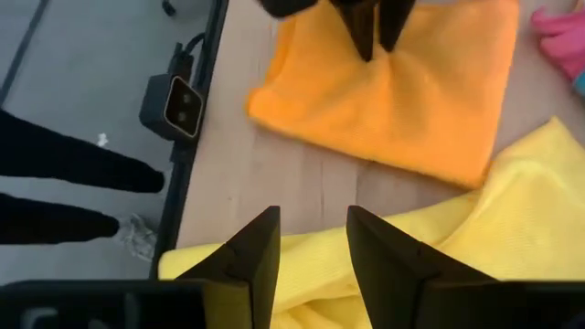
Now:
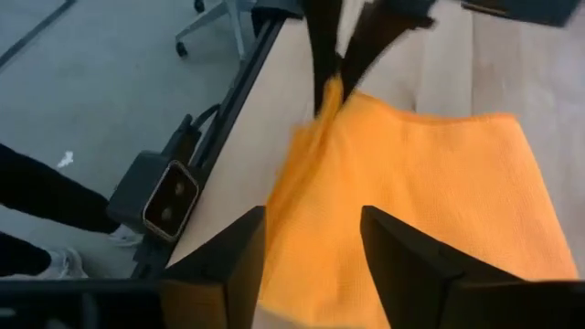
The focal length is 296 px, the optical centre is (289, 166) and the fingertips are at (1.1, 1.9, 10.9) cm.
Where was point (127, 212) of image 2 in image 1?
[152, 117]
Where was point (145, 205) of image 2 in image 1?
[164, 109]
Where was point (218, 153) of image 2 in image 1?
[210, 78]
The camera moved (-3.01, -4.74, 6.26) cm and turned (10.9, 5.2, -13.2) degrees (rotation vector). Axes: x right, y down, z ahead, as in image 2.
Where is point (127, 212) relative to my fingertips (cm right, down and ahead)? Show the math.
Same point in image 1: (152, 117)
Lens distortion: small
Corrected for the turn = (152, 117) rotated by (-10.9, -5.2, 13.2) degrees = (131, 139)
Shift in y = 139 - 212 = -73 px
Pixels from centre = 139 - 166 = -27 px
Depth = (focal length × move down - pixels from centre × move ahead) / shift = (296 × (-4.74) - (-27) × 6.26) / (-73) = (-1403.04 - (-169.02)) / (-73) = -1234.02 / (-73) = 16.9 cm
Right of the camera = (x - centre x) × depth / focal length = (127 - 289) × 16.9 / 296 = -9.2 cm
Down from the camera = (y - centre y) × depth / focal length = (212 - 166) × 16.9 / 296 = 2.6 cm
From the fingertips = (right, down, depth) - fingertips = (-9.2, 2.6, 16.9) - (1.1, 1.9, 10.9) = (-10.3, 0.7, 6.0) cm
Between the fingers? no
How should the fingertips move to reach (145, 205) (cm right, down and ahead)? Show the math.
Same point in image 1: (164, 109)
Lens distortion: small
Corrected for the turn = (164, 109) rotated by (-10.9, -5.2, 13.2) degrees = (146, 134)
Shift in y = 134 - 205 = -71 px
Pixels from centre = 134 - 166 = -32 px
Depth = (focal length × move down - pixels from centre × move ahead) / shift = (296 × (-4.74) - (-32) × 6.26) / (-71) = (-1403.04 - (-200.32)) / (-71) = -1202.72 / (-71) = 16.9 cm
Right of the camera = (x - centre x) × depth / focal length = (145 - 289) × 16.9 / 296 = -8.2 cm
Down from the camera = (y - centre y) × depth / focal length = (205 - 166) × 16.9 / 296 = 2.2 cm
From the fingertips = (right, down, depth) - fingertips = (-8.2, 2.2, 16.9) - (1.1, 1.9, 10.9) = (-9.3, 0.3, 6.0) cm
Between the fingers? no
